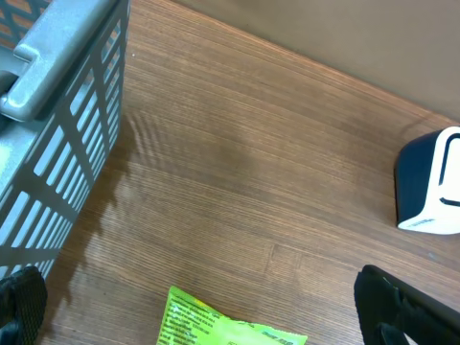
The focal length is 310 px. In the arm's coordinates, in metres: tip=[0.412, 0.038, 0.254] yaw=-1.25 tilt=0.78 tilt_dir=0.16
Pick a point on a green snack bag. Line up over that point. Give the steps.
Green snack bag: pixel (194, 325)
Spot straight below the gripper: (163, 276)
Error right in the picture ~ 0.031 m
Error up in the picture ~ -0.046 m
Picture right, in the arm's axes = (cos(yaw), sin(yaw)) = (cos(-1.25), sin(-1.25)) = (0.315, -0.949)
Picture up, in the arm's axes = (-sin(yaw), cos(yaw)) = (0.949, 0.315)
Move = error right * picture right + error up * picture up = 0.031 * (0.315, -0.949) + (-0.046) * (0.949, 0.315) = (-0.034, -0.044) m
Goal = tip + move = (0.412, 0.038) + (-0.034, -0.044) = (0.378, -0.006) m
Length of the move = sqrt((-0.034)**2 + (-0.044)**2) = 0.056 m
Lined up already (within 0.02 m)? 0.056 >= 0.02, so no
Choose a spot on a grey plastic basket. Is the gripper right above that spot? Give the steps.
Grey plastic basket: pixel (8, 116)
Spot straight below the gripper: (163, 276)
Error right in the picture ~ -0.073 m
Error up in the picture ~ 0.059 m
Picture right, in the arm's axes = (cos(yaw), sin(yaw)) = (cos(-1.25), sin(-1.25)) = (0.315, -0.949)
Picture up, in the arm's axes = (-sin(yaw), cos(yaw)) = (0.949, 0.315)
Move = error right * picture right + error up * picture up = -0.073 * (0.315, -0.949) + 0.059 * (0.949, 0.315) = (0.033, 0.088) m
Goal = tip + move = (0.412, 0.038) + (0.033, 0.088) = (0.445, 0.126) m
Length of the move = sqrt(0.033**2 + 0.088**2) = 0.094 m
Lined up (within 0.02 m)? 0.094 >= 0.02, so no
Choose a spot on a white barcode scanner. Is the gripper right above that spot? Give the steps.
White barcode scanner: pixel (448, 162)
Spot straight below the gripper: (163, 276)
Error right in the picture ~ 0.319 m
Error up in the picture ~ 0.128 m
Picture right, in the arm's axes = (cos(yaw), sin(yaw)) = (cos(-1.25), sin(-1.25)) = (0.315, -0.949)
Picture up, in the arm's axes = (-sin(yaw), cos(yaw)) = (0.949, 0.315)
Move = error right * picture right + error up * picture up = 0.319 * (0.315, -0.949) + 0.128 * (0.949, 0.315) = (0.222, -0.262) m
Goal = tip + move = (0.412, 0.038) + (0.222, -0.262) = (0.634, -0.224) m
Length of the move = sqrt(0.222**2 + (-0.262)**2) = 0.343 m
Lined up (within 0.02 m)? 0.343 >= 0.02, so no
